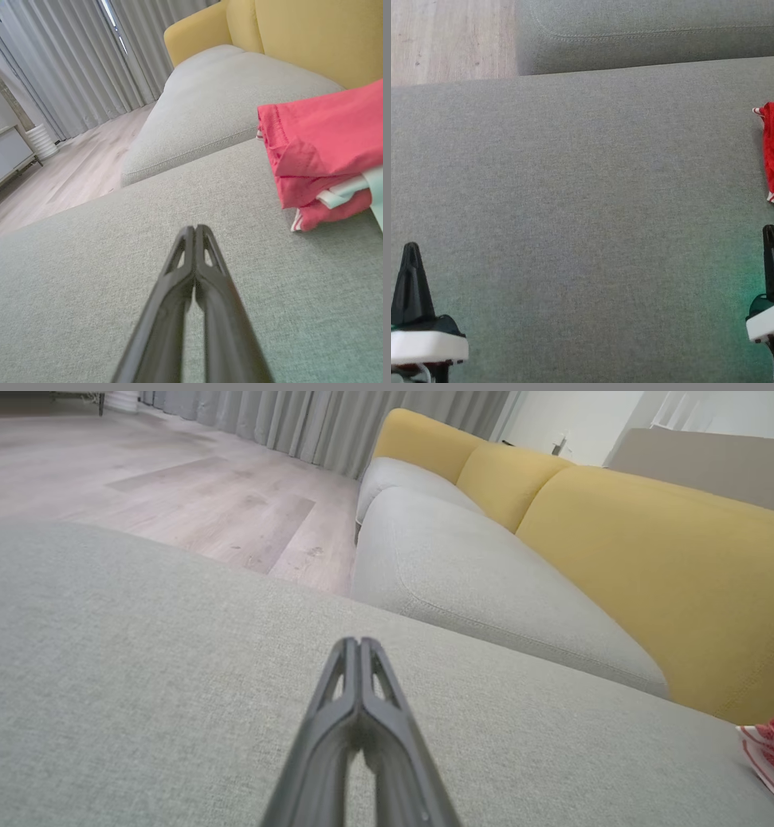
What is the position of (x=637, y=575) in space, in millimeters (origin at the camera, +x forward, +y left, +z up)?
(960, -592, 78)

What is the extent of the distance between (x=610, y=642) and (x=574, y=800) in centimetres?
55.2

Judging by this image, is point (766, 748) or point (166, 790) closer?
point (166, 790)

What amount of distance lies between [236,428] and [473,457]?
6.962 ft

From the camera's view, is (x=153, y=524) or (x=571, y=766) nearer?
(x=571, y=766)

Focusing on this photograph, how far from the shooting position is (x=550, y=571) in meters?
1.049

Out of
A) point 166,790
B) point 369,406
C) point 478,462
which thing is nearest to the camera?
point 166,790

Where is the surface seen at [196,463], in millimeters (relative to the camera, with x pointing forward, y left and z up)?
(2116, 1067, 821)

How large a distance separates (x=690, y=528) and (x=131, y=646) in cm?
106.2

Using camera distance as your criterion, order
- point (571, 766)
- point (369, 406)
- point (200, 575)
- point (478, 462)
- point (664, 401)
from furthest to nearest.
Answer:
point (369, 406) > point (478, 462) > point (664, 401) > point (200, 575) > point (571, 766)

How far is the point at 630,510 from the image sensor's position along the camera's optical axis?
108.1 centimetres

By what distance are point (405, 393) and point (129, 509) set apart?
2698mm

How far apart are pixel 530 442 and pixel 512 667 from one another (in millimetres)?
2579

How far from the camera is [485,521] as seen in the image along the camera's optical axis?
140.0 cm

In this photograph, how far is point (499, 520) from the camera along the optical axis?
1.803m

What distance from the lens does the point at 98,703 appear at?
187 millimetres

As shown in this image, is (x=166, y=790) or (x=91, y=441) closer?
(x=166, y=790)

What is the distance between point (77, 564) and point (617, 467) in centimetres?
194.0

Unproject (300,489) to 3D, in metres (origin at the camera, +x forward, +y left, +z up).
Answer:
(2.405, 0.543, 0.743)

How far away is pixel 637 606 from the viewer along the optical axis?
3.027 feet

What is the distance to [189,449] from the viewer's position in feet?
7.535

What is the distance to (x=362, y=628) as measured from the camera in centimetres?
36.8

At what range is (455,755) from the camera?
25.3 centimetres
